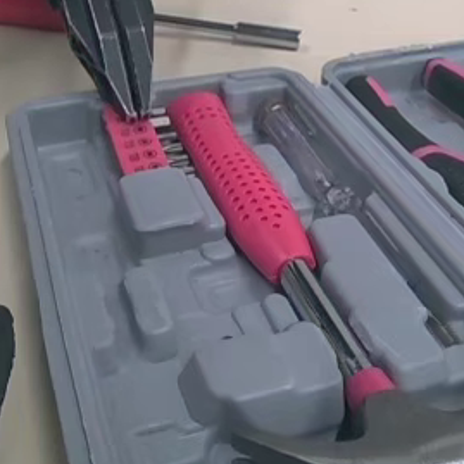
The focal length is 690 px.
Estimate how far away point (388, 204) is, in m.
0.21
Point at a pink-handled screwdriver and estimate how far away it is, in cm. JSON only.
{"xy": [264, 225], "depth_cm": 20.4}
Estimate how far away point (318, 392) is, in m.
0.16
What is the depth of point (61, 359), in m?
0.17
